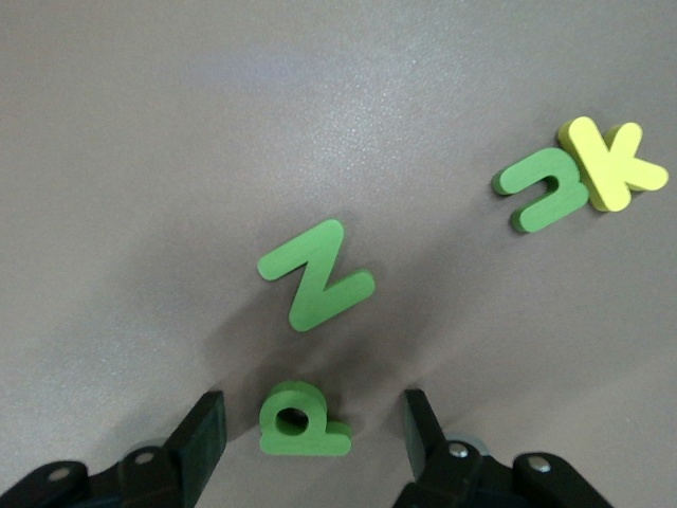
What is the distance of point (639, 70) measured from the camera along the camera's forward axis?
135mm

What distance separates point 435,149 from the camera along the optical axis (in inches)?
5.43

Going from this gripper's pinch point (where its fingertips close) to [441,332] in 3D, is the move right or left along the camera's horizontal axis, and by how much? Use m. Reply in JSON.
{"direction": "right", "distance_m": 0.047}

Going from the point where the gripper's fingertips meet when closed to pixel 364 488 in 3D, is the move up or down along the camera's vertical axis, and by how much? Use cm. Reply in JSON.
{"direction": "down", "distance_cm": 2.7}

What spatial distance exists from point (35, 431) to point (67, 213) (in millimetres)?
82

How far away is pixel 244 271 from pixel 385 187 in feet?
0.185

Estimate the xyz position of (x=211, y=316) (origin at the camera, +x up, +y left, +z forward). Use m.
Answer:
(-0.022, 0.046, 0.145)

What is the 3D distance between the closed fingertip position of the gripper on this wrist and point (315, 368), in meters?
0.026

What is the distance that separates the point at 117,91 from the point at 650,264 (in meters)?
0.192

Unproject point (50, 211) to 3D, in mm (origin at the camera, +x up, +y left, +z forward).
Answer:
(15, 100, 140)

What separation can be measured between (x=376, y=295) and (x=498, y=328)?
4.5cm

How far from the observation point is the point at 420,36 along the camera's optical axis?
0.134 meters

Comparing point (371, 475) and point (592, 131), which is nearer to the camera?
point (592, 131)

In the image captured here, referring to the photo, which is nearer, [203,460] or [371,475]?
[203,460]

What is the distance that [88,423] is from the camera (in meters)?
0.149

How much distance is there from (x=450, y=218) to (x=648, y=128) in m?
0.073

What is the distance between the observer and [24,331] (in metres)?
0.145

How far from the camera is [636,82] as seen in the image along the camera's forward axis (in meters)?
0.135

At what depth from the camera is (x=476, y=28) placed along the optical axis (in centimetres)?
13.3

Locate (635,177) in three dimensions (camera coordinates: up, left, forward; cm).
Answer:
(2.6, -9.6, 13.2)

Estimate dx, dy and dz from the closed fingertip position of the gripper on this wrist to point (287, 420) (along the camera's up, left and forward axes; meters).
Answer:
(-0.001, 0.009, -0.014)

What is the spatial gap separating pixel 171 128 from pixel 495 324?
13.1cm

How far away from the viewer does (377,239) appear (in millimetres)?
142

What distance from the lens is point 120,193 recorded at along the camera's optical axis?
13.9 cm
